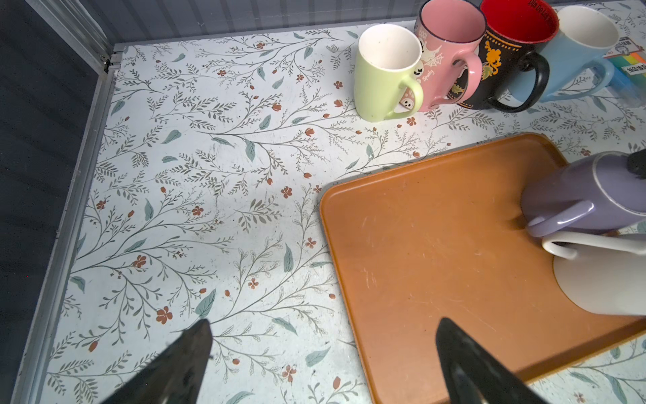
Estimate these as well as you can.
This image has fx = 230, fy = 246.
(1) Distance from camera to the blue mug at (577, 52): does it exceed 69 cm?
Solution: no
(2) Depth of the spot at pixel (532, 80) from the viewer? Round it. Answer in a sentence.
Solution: The camera is 36 cm from the spot at pixel (532, 80).
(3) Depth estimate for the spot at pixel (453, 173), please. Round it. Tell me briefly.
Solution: Looks like 34 cm.
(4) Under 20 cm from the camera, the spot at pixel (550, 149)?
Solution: no
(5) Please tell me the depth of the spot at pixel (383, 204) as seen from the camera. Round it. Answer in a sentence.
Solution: I'd estimate 32 cm.
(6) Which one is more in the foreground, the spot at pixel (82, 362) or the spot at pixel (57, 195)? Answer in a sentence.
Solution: The spot at pixel (82, 362) is nearer.
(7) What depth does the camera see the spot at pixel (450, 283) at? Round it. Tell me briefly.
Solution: 29 cm, roughly.
